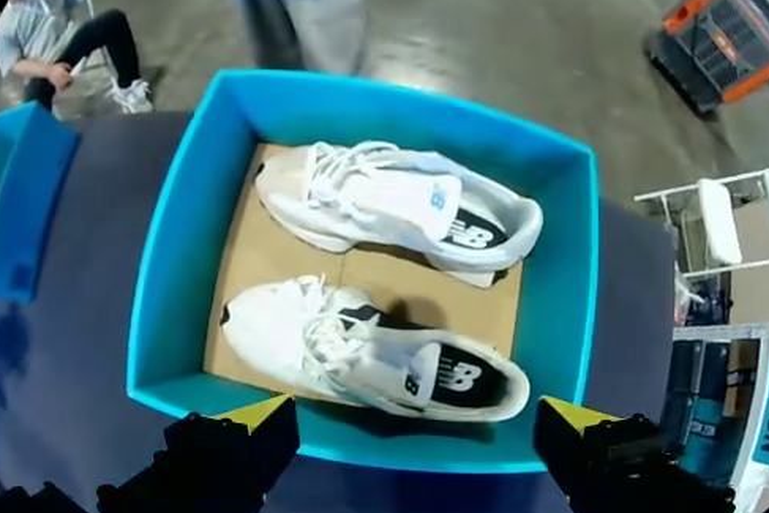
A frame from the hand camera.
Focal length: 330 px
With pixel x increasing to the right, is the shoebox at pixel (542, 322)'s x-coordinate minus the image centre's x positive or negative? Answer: positive
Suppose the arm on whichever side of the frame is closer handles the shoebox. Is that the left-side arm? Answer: no
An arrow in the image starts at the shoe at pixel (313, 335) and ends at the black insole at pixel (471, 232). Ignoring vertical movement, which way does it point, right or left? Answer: right
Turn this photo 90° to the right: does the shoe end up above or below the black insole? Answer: above
